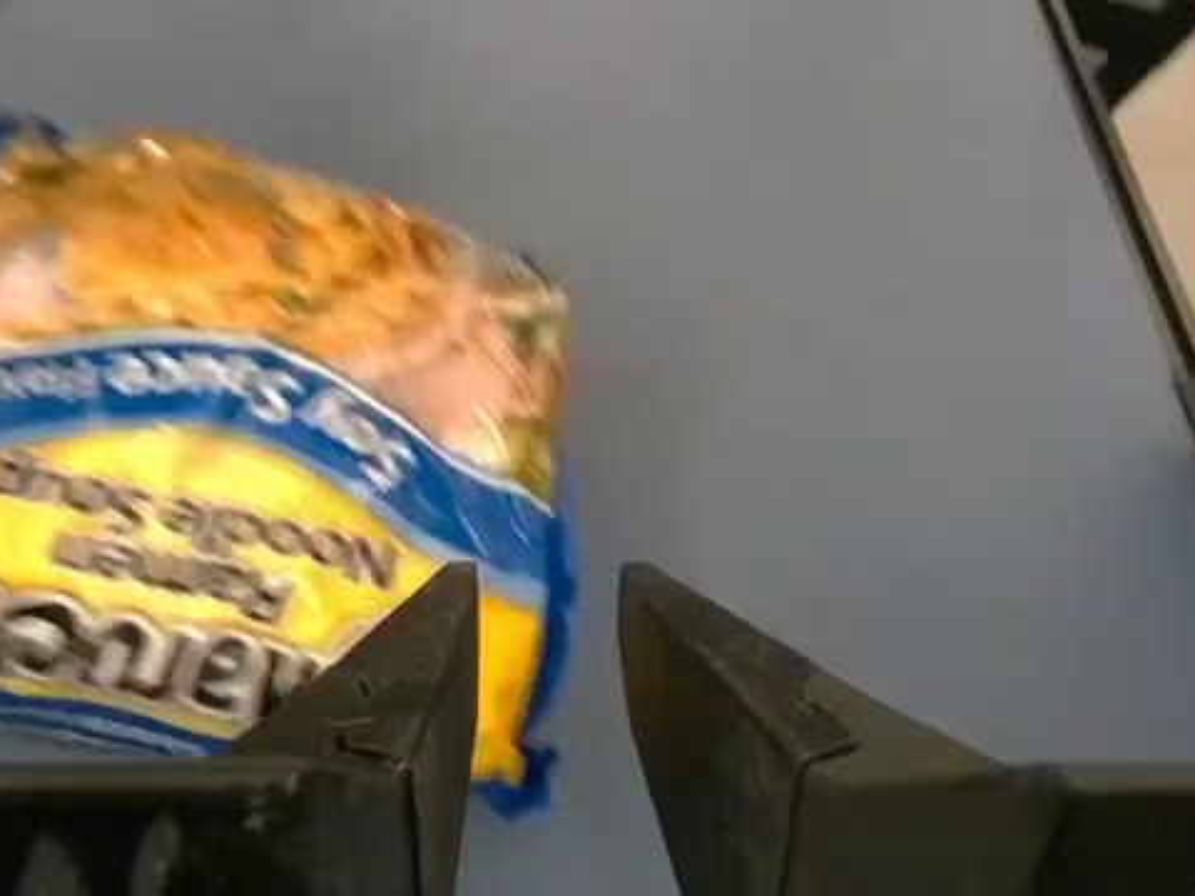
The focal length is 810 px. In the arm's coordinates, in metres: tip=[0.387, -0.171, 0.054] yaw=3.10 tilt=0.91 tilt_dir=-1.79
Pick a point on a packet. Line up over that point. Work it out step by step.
Packet: pixel (173, 511)
Going straight down, the gripper lands at: (513, 643)
Error right in the image ~ -0.055 m
Error up in the image ~ 0.018 m
Image right, in the arm's axes = (cos(yaw), sin(yaw)) = (cos(3.10), sin(3.10)) = (-0.999, 0.042)
Image up, in the arm's axes = (-sin(yaw), cos(yaw)) = (-0.042, -0.999)
Move = error right * image right + error up * image up = -0.055 * (-0.999, 0.042) + 0.018 * (-0.042, -0.999) = (0.054, -0.020) m
Goal = tip + move = (0.387, -0.171) + (0.054, -0.020) = (0.441, -0.191) m
Length of the move = sqrt(0.054**2 + (-0.020)**2) = 0.058 m
Lined up already (within 0.02 m)? 0.058 >= 0.02, so no
